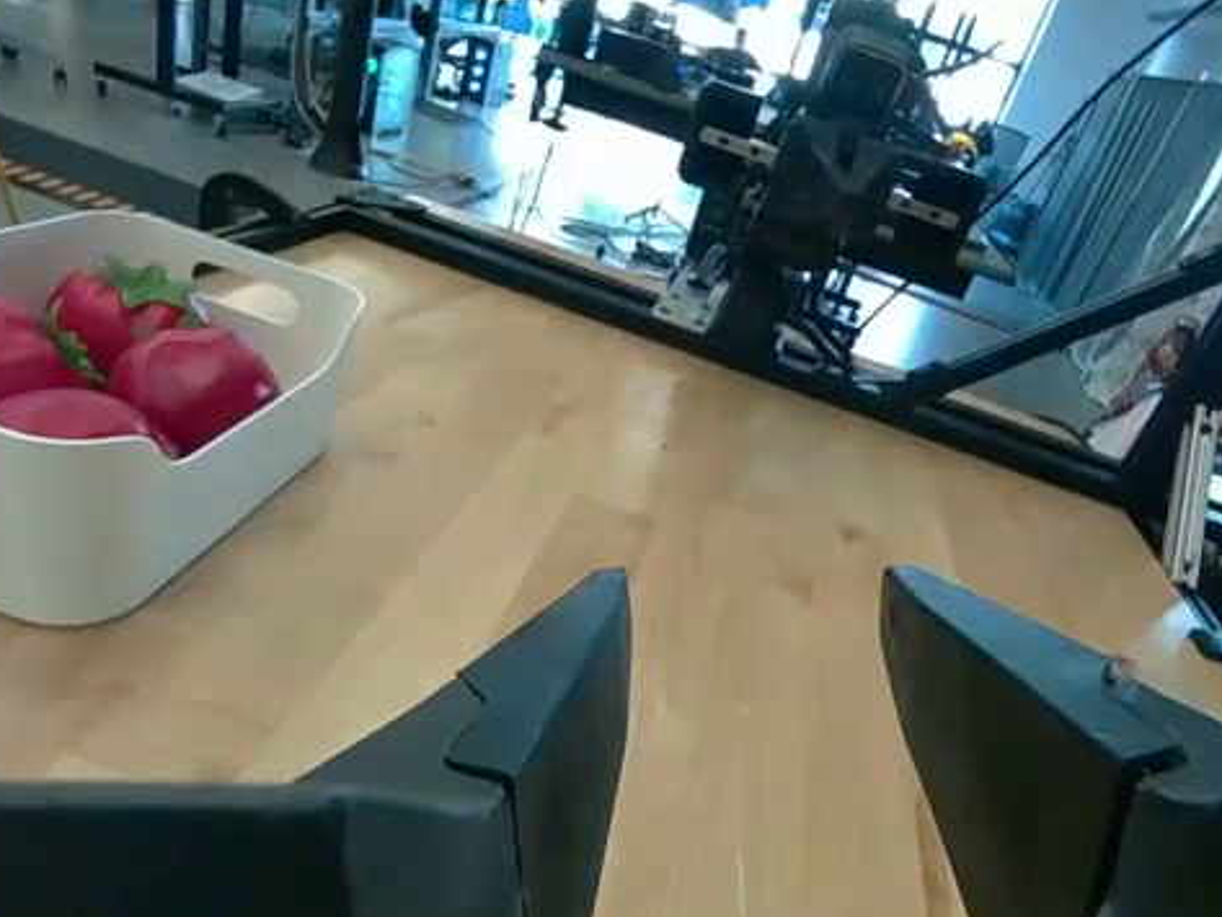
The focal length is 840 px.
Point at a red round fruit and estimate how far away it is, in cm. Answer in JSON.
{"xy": [192, 375], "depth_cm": 33.7}
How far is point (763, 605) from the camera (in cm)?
43.3
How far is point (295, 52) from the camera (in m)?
4.31
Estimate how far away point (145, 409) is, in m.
0.33
